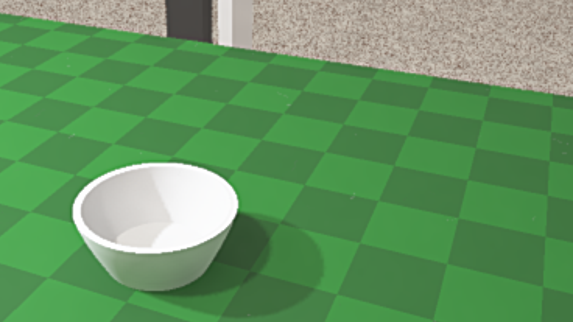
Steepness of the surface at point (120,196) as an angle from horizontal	68 degrees
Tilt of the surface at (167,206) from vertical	25 degrees
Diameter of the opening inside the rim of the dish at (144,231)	3.0 inches
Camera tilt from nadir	61 degrees
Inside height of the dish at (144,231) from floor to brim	1.1 inches
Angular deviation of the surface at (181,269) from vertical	24 degrees
